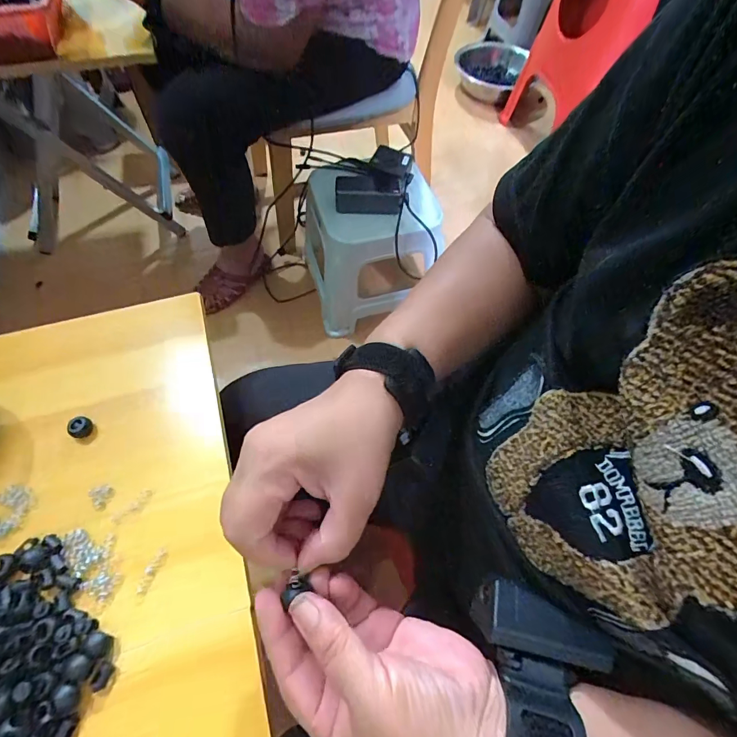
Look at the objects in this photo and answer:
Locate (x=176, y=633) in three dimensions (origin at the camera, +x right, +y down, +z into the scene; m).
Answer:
(-0.131, 0.181, 0.280)

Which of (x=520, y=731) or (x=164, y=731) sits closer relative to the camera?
(x=520, y=731)

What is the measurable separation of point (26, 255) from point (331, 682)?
135.2 cm

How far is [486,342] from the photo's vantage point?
30.3 cm

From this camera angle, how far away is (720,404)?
172mm

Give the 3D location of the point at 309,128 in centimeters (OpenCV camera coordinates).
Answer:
(-12.5, -50.5, 85.5)

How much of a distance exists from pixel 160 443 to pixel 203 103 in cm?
76.7

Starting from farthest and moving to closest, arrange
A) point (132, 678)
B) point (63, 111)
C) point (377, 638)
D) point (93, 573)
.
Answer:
point (63, 111) → point (93, 573) → point (132, 678) → point (377, 638)

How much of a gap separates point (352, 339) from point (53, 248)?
878 millimetres

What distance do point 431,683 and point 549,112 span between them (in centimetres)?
180.6

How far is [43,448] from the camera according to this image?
0.344m

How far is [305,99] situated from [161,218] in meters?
0.580

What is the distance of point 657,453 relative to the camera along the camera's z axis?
18.3 centimetres

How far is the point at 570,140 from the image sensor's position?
10.20 inches

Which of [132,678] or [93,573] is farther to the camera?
[93,573]

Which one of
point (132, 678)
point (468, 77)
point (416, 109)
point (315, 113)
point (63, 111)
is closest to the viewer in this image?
point (132, 678)

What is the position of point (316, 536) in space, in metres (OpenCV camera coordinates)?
(-0.028, 0.090, 0.217)

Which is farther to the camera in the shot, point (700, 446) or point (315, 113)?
point (315, 113)

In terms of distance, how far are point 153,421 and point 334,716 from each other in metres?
0.262

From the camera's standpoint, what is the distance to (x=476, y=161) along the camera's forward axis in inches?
54.00

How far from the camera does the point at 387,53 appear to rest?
75.2 centimetres

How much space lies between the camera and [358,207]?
0.816 m

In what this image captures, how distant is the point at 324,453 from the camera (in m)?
0.209
